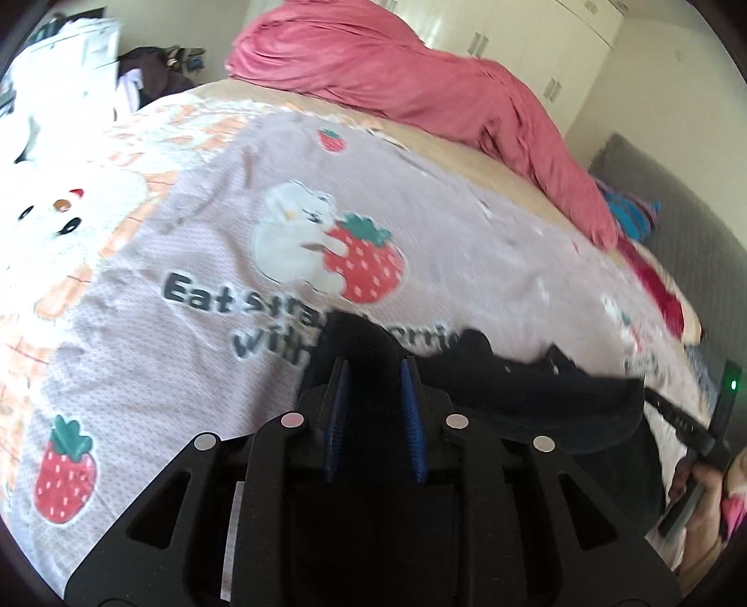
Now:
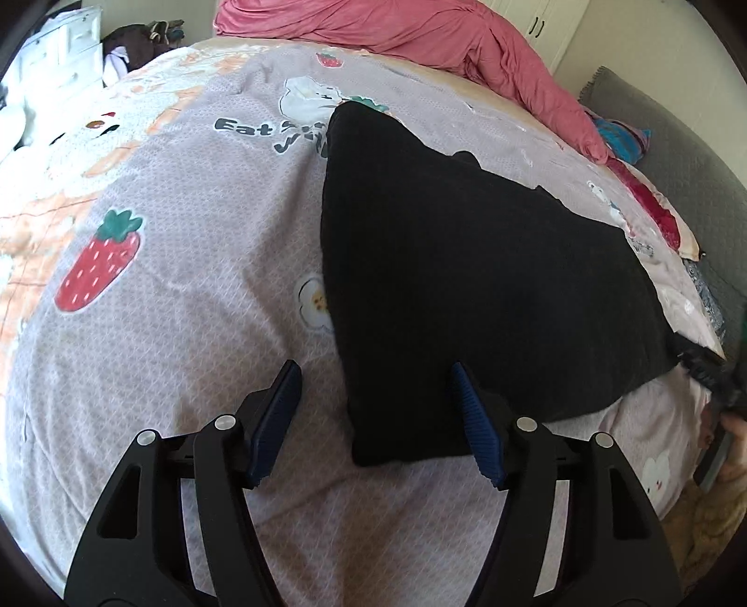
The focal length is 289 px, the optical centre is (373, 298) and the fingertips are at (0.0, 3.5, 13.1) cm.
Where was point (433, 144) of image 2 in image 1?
[438, 307]
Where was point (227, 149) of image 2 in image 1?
[175, 340]
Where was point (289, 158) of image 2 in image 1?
[249, 375]
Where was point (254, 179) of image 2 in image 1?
[206, 409]
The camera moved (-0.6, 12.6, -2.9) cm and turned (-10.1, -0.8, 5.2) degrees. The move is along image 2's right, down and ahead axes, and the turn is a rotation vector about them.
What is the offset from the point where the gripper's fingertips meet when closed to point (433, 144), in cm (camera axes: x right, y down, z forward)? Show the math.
Match in image 1: (438, 307)
Lens distortion: too large to triangulate
Depth by eye ≈ 28.8 cm
Right of the camera ≈ 6.8 cm
Down from the camera ≈ -17.3 cm
From the fingertips = (right, down, depth) − fingertips = (6.8, -17.3, 28.8) − (0.0, 3.5, 13.1) = (6.8, -20.8, 15.7) cm
Between the fingers? no
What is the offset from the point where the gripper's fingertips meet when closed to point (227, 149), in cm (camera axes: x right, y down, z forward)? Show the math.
Match in image 1: (175, 340)
Lens distortion: too large to triangulate
Depth by eye ≈ 18.1 cm
Right of the camera ≈ -11.3 cm
Down from the camera ≈ -11.5 cm
From the fingertips = (right, down, depth) − fingertips = (-11.3, -11.5, 18.1) − (0.0, 3.5, 13.1) = (-11.3, -15.0, 5.0) cm
Between the fingers? no
